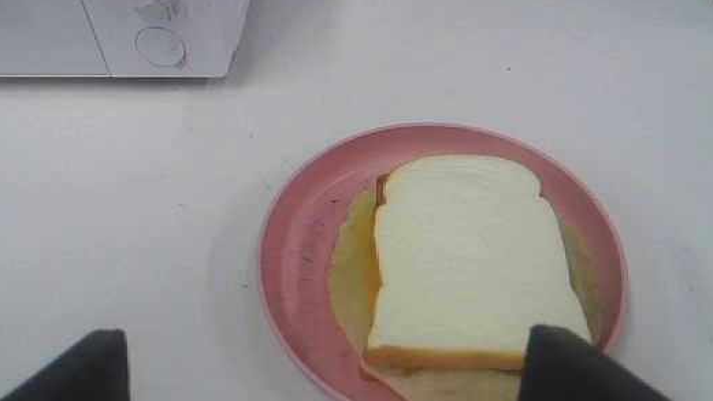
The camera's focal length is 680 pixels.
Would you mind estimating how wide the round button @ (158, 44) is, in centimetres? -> 3.5 centimetres.
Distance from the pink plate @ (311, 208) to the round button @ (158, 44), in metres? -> 0.178 metres.
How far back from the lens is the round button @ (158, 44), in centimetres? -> 50.6 centimetres.
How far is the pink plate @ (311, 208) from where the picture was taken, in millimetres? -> 442 millimetres.
